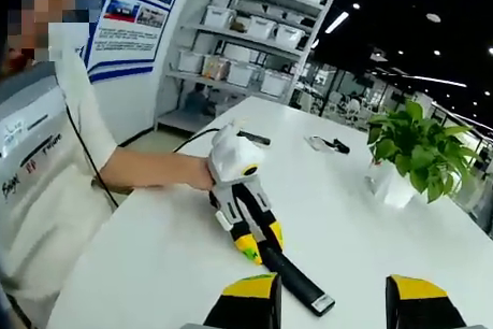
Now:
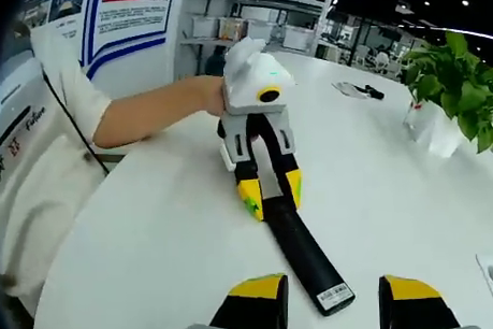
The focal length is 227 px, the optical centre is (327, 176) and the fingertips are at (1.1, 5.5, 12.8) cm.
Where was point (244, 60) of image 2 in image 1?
[232, 146]
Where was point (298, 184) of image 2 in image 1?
[279, 233]
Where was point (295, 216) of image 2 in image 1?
[280, 255]
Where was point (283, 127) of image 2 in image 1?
[258, 191]
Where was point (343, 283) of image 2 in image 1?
[324, 294]
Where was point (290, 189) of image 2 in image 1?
[275, 237]
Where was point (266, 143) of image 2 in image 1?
[245, 203]
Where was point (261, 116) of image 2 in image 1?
[241, 184]
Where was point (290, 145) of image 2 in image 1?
[266, 204]
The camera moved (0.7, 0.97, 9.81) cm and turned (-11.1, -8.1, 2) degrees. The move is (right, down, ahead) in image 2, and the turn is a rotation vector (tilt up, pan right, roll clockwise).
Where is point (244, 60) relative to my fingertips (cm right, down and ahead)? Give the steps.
Match in image 1: (232, 146)
Lens distortion: too large to triangulate
Depth by eye ≈ 20.4 cm
Right of the camera ≈ -8.8 cm
Down from the camera ≈ -12.2 cm
From the fingertips = (right, down, depth) - fingertips = (-8.8, -12.2, 20.4) - (1.1, 5.5, 12.8) = (-9.9, -17.7, 7.6) cm
Between the fingers? no
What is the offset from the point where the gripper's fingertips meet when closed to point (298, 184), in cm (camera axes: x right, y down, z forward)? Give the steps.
Match in image 1: (279, 233)
Lens distortion: too large to triangulate
Depth by eye ≈ 27.2 cm
Right of the camera = (x - centre x) * depth / focal length = (298 - 327) * 27.2 / 227 = -3.5 cm
Down from the camera = (y - centre y) * depth / focal length = (184 - 176) * 27.2 / 227 = 1.0 cm
From the fingertips = (right, down, depth) - fingertips = (-3.5, 1.0, 27.2) - (1.1, 5.5, 12.8) = (-4.6, -4.5, 14.4) cm
Between the fingers? no
